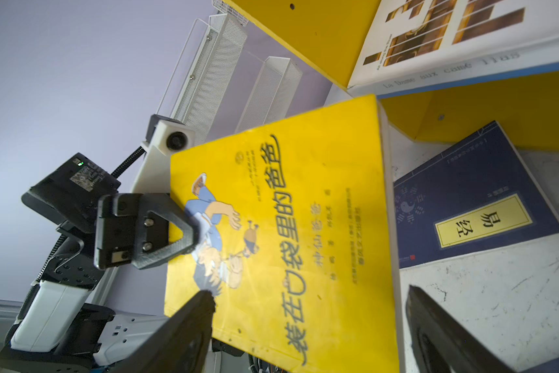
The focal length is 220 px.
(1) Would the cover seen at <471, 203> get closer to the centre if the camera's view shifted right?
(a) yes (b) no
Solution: a
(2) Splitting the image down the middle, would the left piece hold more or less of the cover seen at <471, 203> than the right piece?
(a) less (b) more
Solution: a
